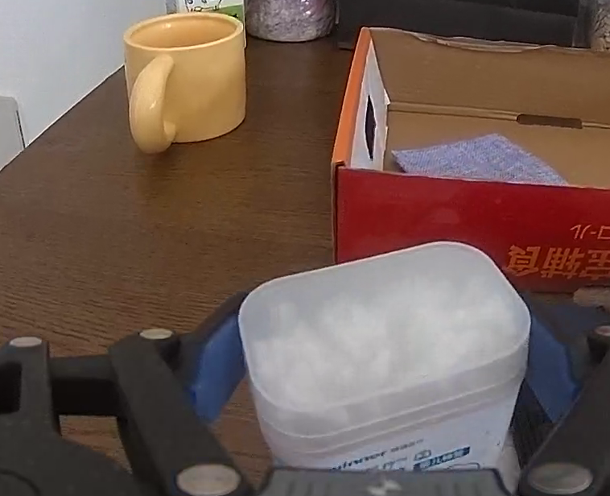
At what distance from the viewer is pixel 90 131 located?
1.541 feet

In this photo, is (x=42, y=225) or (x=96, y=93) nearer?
(x=42, y=225)

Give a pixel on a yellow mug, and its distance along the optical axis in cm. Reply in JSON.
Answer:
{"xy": [185, 83], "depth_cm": 41.9}

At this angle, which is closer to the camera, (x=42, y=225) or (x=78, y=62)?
(x=42, y=225)

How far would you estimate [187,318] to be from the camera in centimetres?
30.3

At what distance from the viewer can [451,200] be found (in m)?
0.278

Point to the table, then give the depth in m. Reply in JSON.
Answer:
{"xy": [68, 248], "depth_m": 0.349}

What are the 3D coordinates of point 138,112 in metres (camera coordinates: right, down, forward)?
(-0.113, -0.087, 0.384)

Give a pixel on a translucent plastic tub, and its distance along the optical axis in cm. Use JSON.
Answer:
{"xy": [386, 361], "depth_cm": 11.9}

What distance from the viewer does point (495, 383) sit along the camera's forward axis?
0.120 m

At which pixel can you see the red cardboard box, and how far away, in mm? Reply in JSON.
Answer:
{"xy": [591, 216], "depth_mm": 272}

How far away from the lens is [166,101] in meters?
0.425

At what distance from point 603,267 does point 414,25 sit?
0.400 m

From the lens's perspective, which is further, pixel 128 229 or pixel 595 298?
pixel 128 229

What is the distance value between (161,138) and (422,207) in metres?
0.206

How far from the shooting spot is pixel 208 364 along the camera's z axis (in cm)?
11.6

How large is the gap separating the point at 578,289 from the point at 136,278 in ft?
0.795

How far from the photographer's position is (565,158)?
1.410 feet

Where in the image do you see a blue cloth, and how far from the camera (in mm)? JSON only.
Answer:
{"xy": [475, 159], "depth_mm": 411}

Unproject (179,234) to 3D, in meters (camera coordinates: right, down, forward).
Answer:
(-0.076, -0.007, 0.361)

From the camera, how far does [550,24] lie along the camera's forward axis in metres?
0.564
